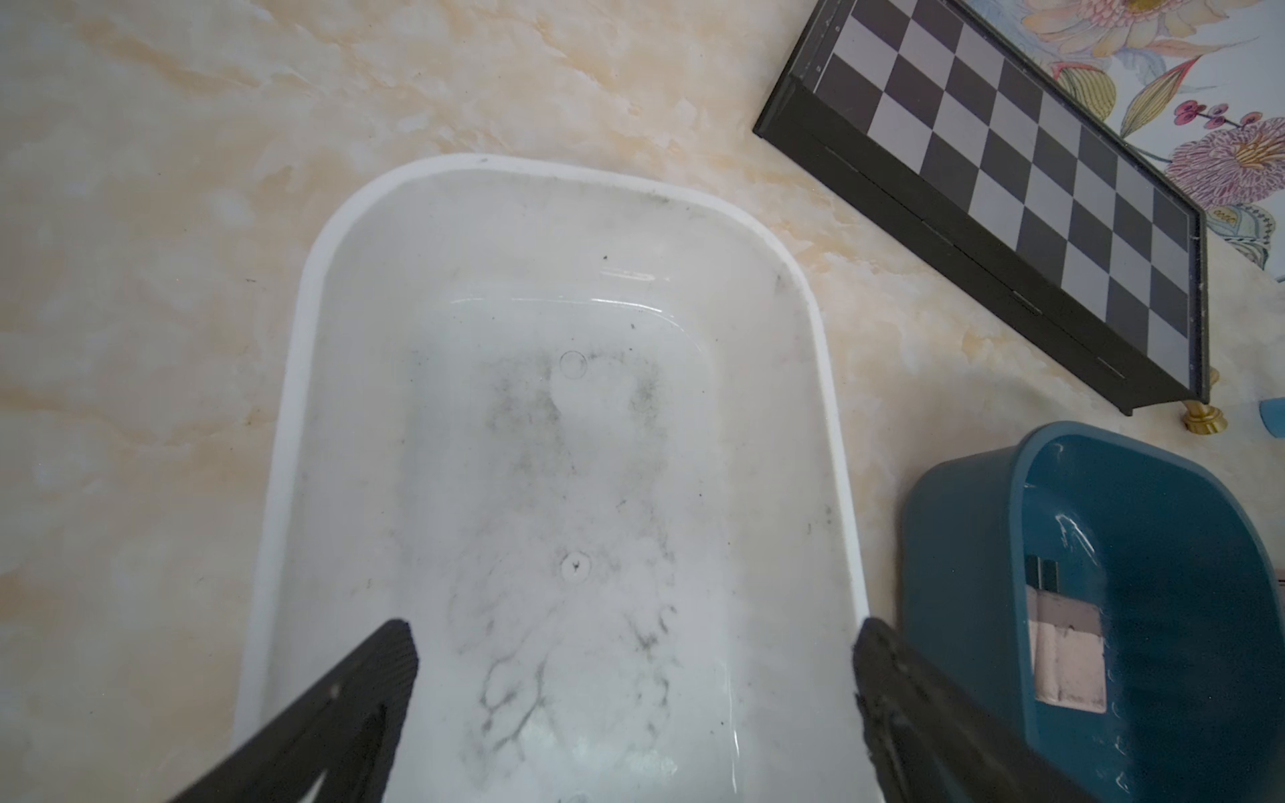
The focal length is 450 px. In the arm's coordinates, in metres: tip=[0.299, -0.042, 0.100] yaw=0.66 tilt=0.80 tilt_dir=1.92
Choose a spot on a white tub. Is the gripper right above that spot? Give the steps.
White tub: at (555, 452)
Going straight down, the gripper lands at: (569, 594)
Gap right in the picture ≈ -0.007 m
Gap up in the picture ≈ 0.053 m
Picture right, in the arm's axes = (cos(yaw), sin(yaw)) = (cos(0.66), sin(0.66)) = (0.790, 0.613)
Picture up, in the arm's axes = (-sin(yaw), cos(yaw)) = (-0.613, 0.790)
Move = gap right · picture right + gap up · picture up = -0.007 · (0.790, 0.613) + 0.053 · (-0.613, 0.790) = (-0.038, 0.038) m
Goal = tip + move = (0.299, -0.042) + (-0.038, 0.038) = (0.261, -0.004) m
Distance to move = √((-0.038)² + 0.038²) = 0.054 m
Lined up (within 0.02 m)? 0.054 ≥ 0.02, so no
